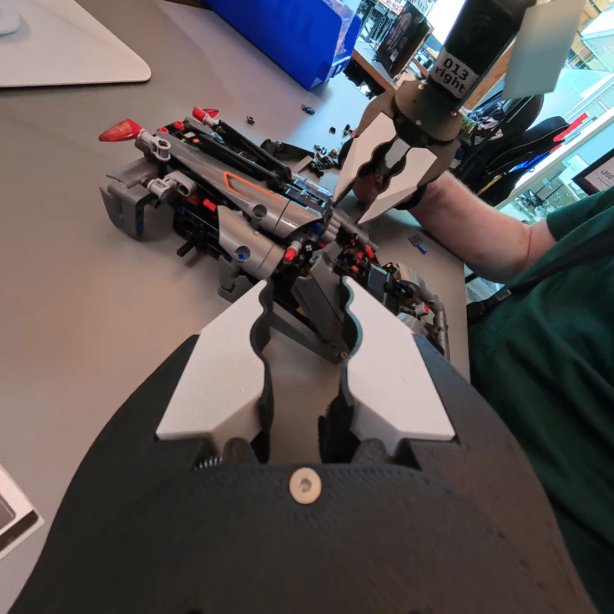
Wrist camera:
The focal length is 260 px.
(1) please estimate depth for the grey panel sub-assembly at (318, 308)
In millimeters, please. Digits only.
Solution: 150
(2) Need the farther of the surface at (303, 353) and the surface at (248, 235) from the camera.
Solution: surface at (303, 353)
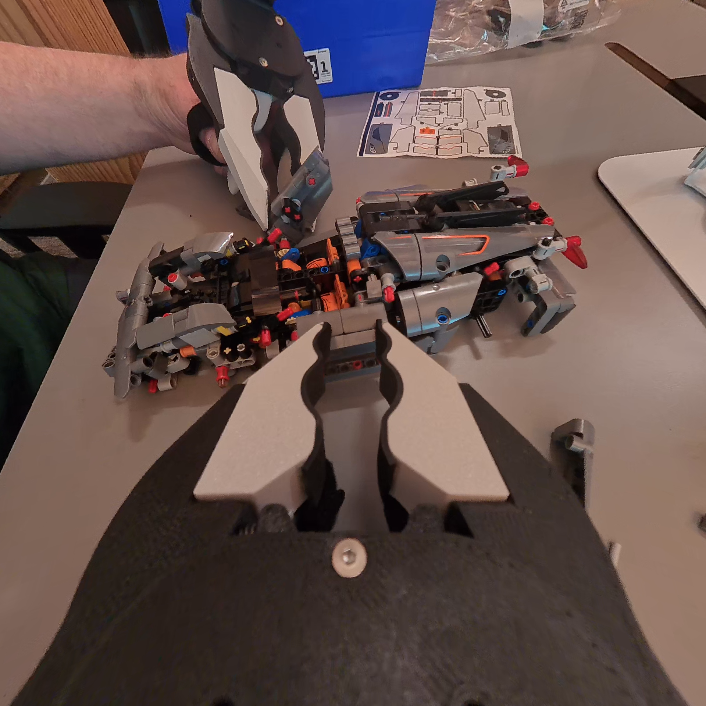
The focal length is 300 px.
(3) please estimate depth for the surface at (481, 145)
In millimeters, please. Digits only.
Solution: 299
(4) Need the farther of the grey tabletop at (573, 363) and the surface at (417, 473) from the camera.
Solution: grey tabletop at (573, 363)
